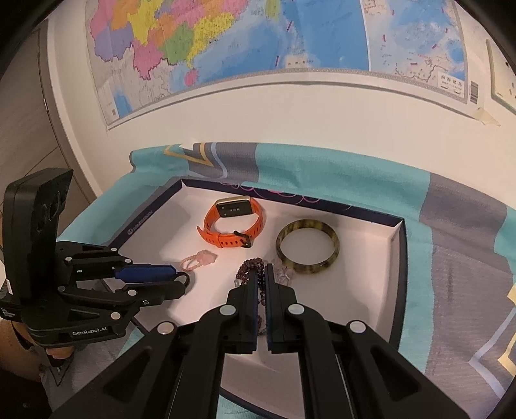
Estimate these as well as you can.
- 3 cm of clearance, enough for the orange watch located at x=241, y=205? Answer yes or no.
- No.
- Please report the distance between the lens and the orange watch located at x=241, y=205. Give it in cm. Tell me briefly.
- 22.7 cm.
